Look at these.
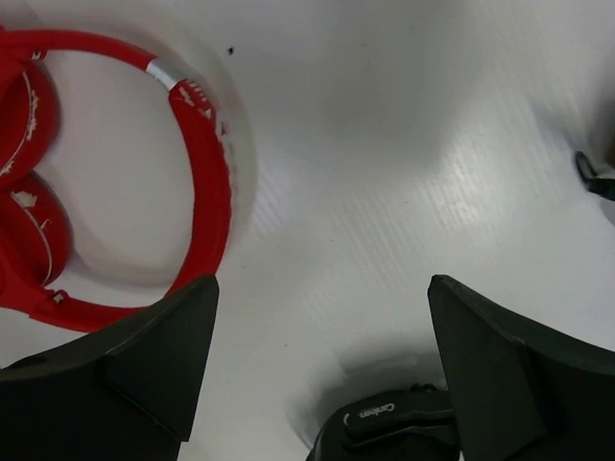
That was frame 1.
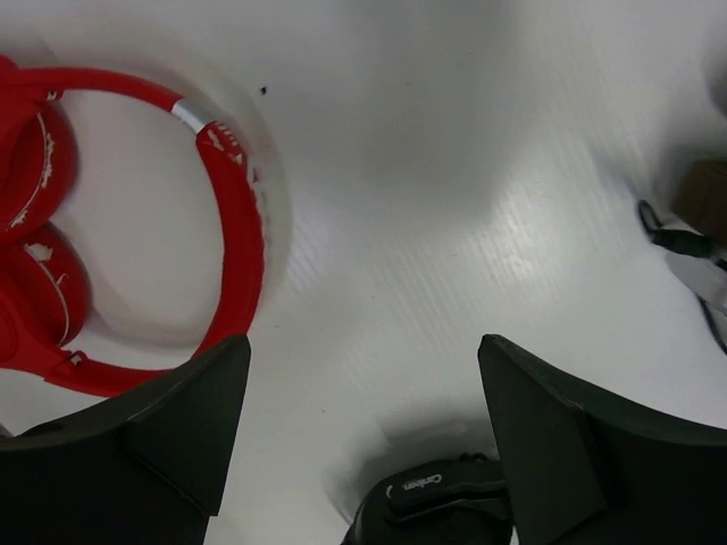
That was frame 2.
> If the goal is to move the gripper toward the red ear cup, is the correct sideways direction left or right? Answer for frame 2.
left
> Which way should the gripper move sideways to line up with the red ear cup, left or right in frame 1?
left
